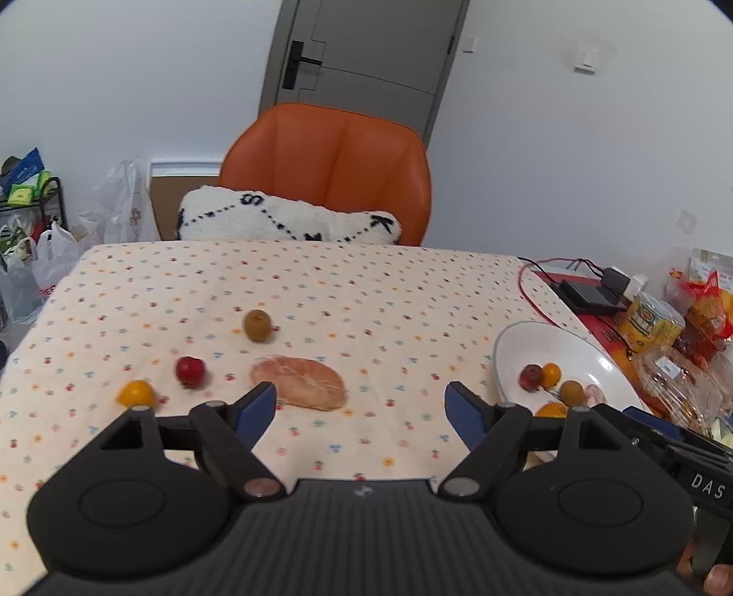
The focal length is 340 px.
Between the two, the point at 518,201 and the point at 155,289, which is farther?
the point at 518,201

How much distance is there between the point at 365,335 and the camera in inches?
12.91

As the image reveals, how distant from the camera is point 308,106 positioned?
710 millimetres

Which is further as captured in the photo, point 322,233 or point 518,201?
point 518,201

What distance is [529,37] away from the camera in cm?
91.3

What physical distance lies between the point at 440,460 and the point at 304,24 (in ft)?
5.293

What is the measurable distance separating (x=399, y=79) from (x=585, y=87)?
0.913m

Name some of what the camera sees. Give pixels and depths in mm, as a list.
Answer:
- green-brown fruit (257,324): 280 mm
- orange chair (330,156): 728 mm
- worktop (321,284): 381 mm
- white cushion (284,218): 660 mm
- small orange fruit (136,393): 192 mm
- red fruit (190,370): 223 mm

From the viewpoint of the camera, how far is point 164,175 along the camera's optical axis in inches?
48.76

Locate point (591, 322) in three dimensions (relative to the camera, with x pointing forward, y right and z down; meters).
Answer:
(0.481, 0.388, 0.028)

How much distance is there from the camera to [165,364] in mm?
240

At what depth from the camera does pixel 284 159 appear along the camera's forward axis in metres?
0.709

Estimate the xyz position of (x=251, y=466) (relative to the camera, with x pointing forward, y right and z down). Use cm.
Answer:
(6.6, -2.4, 3.5)

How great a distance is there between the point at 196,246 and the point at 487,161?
125.6 cm

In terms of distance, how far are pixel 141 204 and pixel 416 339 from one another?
1.387 meters

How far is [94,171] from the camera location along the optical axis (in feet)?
3.723

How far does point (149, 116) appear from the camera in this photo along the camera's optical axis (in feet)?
3.641
